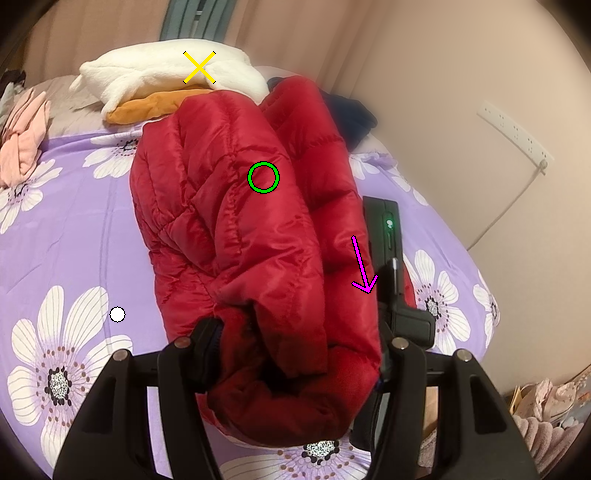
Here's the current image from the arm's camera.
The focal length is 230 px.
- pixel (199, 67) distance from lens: 38.3 cm
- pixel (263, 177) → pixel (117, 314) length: 23.7 cm
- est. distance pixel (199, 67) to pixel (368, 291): 58.5 cm
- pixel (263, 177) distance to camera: 8.6 cm
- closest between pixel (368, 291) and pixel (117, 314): pixel (368, 291)
